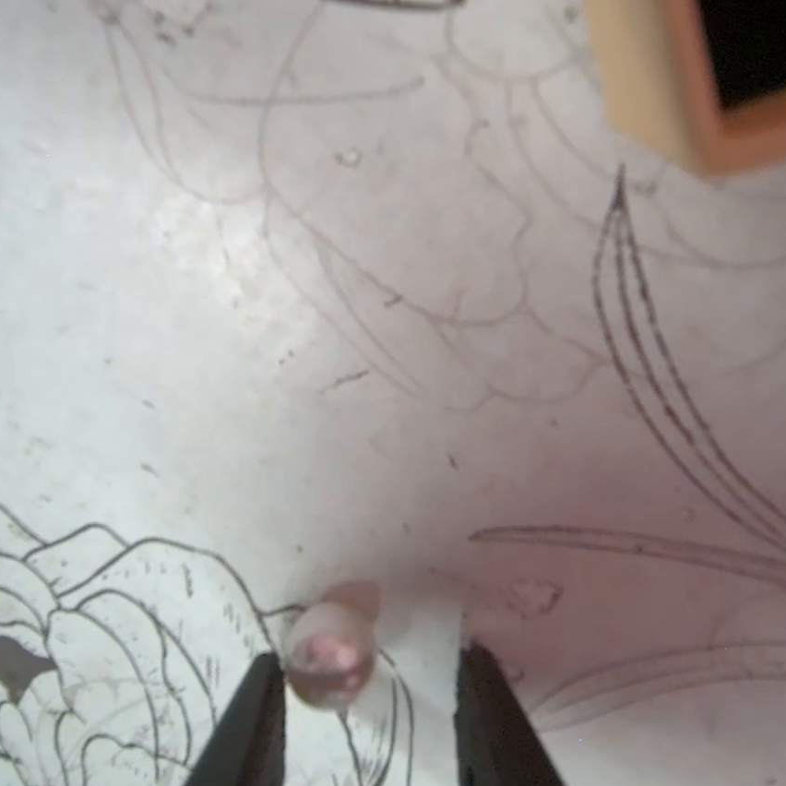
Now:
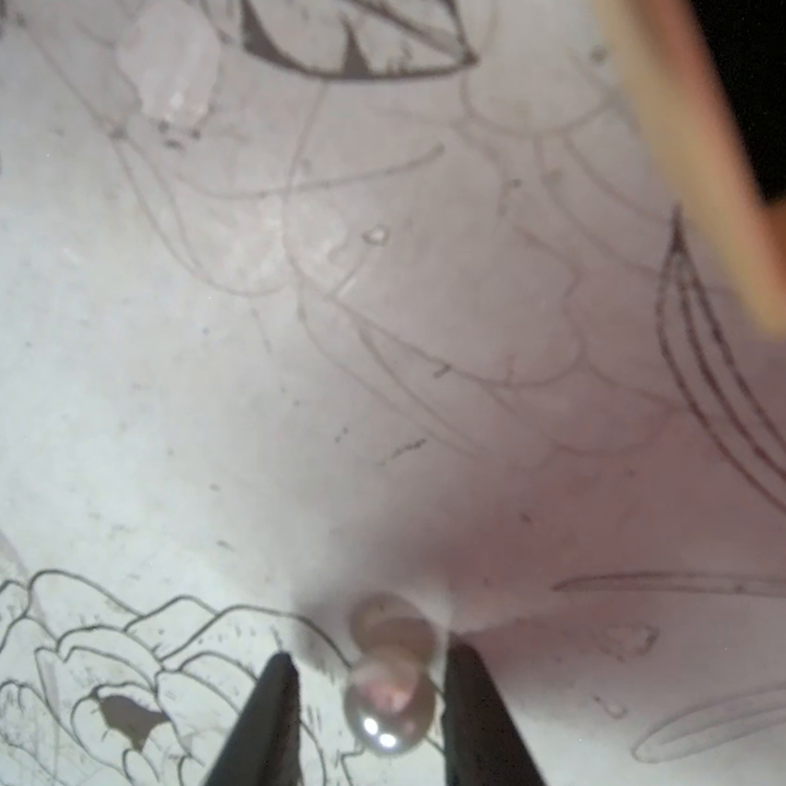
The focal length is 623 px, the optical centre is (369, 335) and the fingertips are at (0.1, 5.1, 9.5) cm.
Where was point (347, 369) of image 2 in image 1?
[302, 290]
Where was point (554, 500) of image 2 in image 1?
[481, 445]
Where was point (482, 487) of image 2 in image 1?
[414, 426]
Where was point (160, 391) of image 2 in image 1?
[108, 294]
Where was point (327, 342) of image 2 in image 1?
[287, 260]
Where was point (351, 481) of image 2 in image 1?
[289, 408]
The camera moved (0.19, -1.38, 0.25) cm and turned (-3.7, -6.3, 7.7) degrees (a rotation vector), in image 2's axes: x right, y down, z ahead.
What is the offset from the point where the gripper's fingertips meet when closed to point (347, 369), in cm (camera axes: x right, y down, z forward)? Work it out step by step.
Same point in image 1: (302, 290)
Lens distortion: small
Corrected for the turn = (302, 290) rotated by (3.7, 6.3, -7.7) degrees = (362, 255)
Disparity in y = 255 - 369 = -114 px
Pixels from centre = 255 - 335 = -80 px
Depth = (focal length * move down - pixels from centre * move ahead) / disparity = (623 * (-1.38) - (-80) * 0.25) / (-114) = (-859.74 - (-20)) / (-114) = -839.74 / (-114) = 7.4 cm
Right of the camera = (x - centre x) * depth / focal length = (347 - 369) * 7.4 / 623 = -0.3 cm
Down from the camera = (y - centre y) * depth / focal length = (369 - 335) * 7.4 / 623 = 0.4 cm
Offset = (right, down, depth) - fingertips = (-0.3, 0.4, 7.4) - (0.1, 5.1, 9.5) = (-0.4, -4.7, -2.1) cm
Between the fingers? no
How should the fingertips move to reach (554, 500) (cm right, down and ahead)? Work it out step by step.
Same point in image 1: (481, 445)
Lens distortion: small
Corrected for the turn = (481, 445) rotated by (3.7, 6.3, -7.7) degrees = (563, 386)
Disparity in y = 386 - 500 = -114 px
Pixels from centre = 386 - 335 = 51 px
Depth = (focal length * move down - pixels from centre * move ahead) / disparity = (623 * (-1.38) - 51 * 0.25) / (-114) = (-859.74 - 12.75) / (-114) = -872.49 / (-114) = 7.7 cm
Right of the camera = (x - centre x) * depth / focal length = (554 - 369) * 7.7 / 623 = 2.3 cm
Down from the camera = (y - centre y) * depth / focal length = (500 - 335) * 7.7 / 623 = 2.0 cm
Offset = (right, down, depth) - fingertips = (2.3, 2.0, 7.7) - (0.1, 5.1, 9.5) = (2.2, -3.1, -1.8) cm
Between the fingers? no
